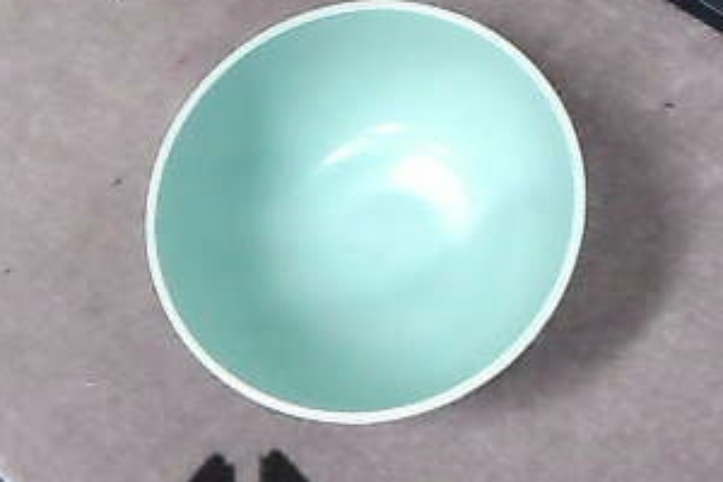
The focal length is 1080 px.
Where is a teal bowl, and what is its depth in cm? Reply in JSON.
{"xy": [369, 191], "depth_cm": 34.6}
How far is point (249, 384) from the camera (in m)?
0.294
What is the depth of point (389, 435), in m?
0.329
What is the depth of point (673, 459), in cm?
30.3
